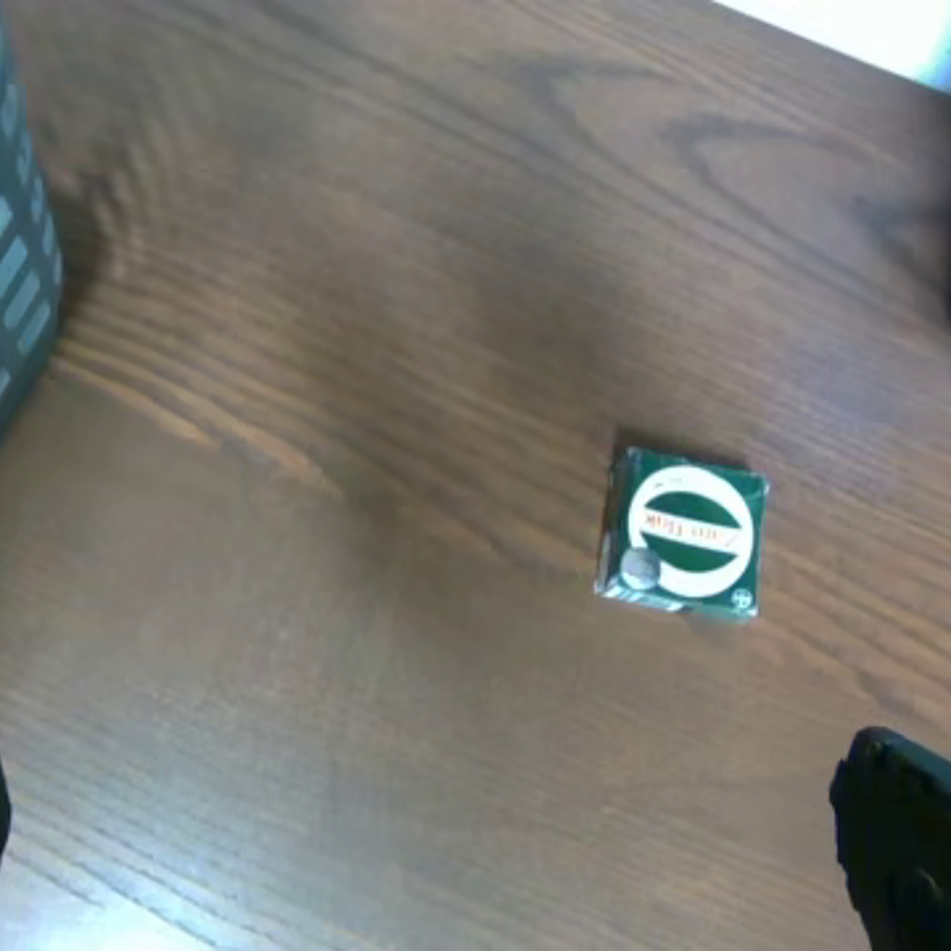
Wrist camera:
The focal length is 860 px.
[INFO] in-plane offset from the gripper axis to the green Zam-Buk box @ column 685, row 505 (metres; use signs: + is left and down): (-0.116, 0.100)
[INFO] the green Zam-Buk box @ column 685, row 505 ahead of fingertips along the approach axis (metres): 0.253
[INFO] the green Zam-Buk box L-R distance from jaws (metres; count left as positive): -0.116
